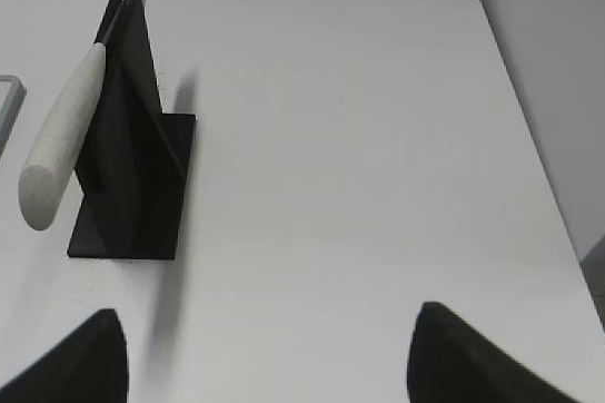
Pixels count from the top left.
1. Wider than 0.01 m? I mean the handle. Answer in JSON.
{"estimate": true}
